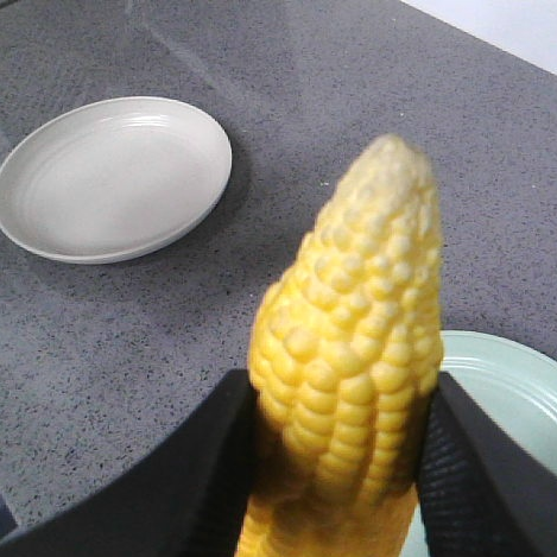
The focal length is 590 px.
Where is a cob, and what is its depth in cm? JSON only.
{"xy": [348, 346], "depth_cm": 9.7}
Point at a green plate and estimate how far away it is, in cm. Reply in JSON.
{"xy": [556, 417], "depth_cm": 36.9}
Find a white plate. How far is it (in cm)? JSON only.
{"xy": [108, 179], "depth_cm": 53.4}
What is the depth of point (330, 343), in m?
0.097
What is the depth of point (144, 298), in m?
0.461
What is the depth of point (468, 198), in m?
0.506
